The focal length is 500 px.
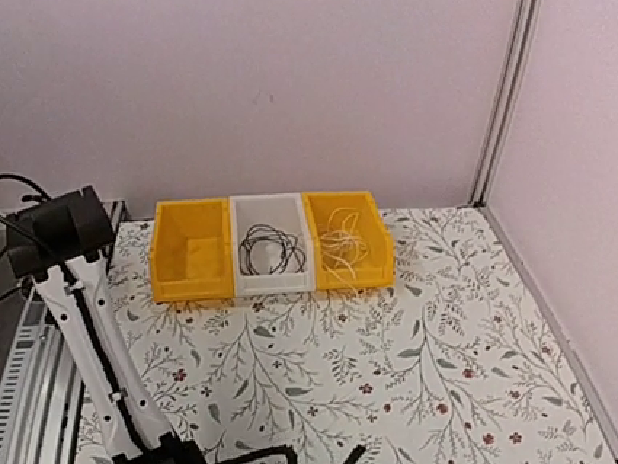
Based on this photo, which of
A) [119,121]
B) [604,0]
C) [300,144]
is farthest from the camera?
[300,144]

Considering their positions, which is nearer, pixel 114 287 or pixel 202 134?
pixel 114 287

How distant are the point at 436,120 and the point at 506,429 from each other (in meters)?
0.58

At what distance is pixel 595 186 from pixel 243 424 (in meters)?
0.60

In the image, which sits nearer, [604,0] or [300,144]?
[604,0]

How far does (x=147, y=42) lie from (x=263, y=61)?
0.649 feet

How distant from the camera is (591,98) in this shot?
25.36 inches

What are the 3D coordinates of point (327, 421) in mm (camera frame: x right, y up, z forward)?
(23, -235, 588)

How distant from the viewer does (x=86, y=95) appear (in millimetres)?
790

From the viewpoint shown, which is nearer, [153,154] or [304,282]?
[304,282]

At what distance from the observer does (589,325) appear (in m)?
0.67

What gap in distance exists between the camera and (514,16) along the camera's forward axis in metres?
0.79

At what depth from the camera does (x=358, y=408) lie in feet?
1.98

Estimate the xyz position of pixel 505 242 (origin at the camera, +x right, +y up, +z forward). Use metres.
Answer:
(0.371, -0.015, 0.890)

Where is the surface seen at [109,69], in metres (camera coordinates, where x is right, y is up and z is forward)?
(-0.336, 0.280, 0.768)

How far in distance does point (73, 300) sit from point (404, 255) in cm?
59.8

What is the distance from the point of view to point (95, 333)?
367 mm

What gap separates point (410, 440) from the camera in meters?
0.57

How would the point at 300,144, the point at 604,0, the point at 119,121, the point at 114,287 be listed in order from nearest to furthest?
the point at 604,0 → the point at 114,287 → the point at 119,121 → the point at 300,144

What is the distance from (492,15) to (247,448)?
792mm

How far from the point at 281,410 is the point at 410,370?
0.19 meters

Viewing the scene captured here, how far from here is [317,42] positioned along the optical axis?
79.2cm

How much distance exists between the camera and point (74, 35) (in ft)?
2.36
